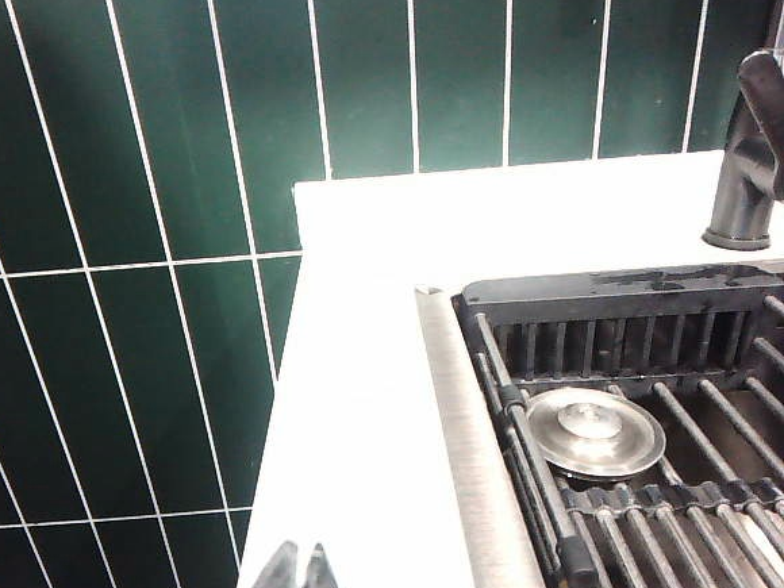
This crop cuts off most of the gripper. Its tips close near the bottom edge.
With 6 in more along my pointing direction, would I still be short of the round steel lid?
yes
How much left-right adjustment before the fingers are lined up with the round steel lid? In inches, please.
5.7 in right
